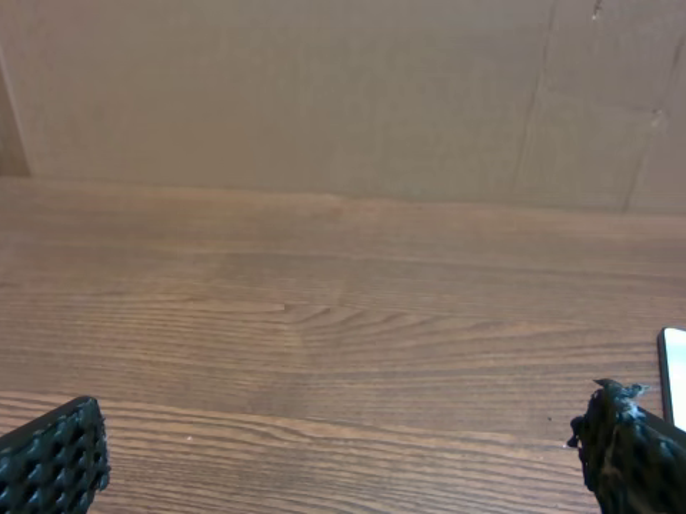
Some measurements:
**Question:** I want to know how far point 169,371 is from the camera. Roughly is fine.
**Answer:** 333 millimeters or so.

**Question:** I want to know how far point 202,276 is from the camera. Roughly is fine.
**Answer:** 442 millimeters or so.

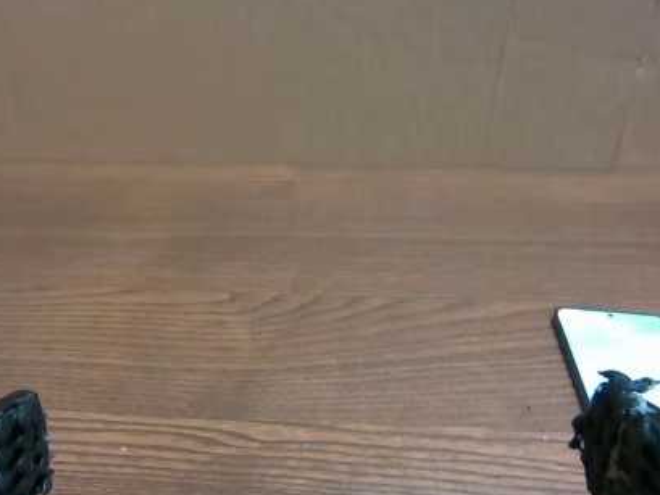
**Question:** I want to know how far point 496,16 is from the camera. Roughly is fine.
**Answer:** 535 millimeters or so.

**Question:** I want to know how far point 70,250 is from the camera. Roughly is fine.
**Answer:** 454 millimeters or so.

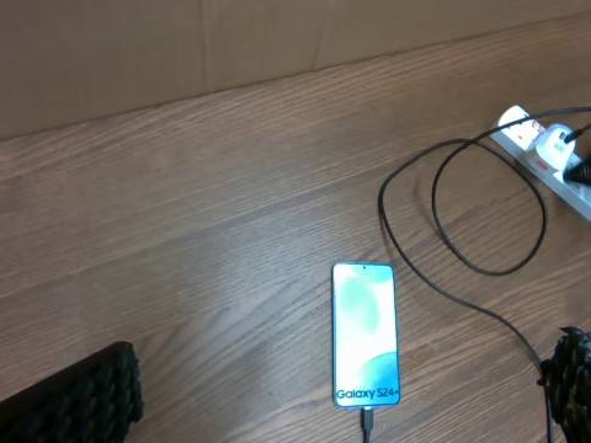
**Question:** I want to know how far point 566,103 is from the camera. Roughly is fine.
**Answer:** 612 millimeters or so.

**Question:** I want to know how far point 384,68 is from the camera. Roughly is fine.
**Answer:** 571 millimeters or so.

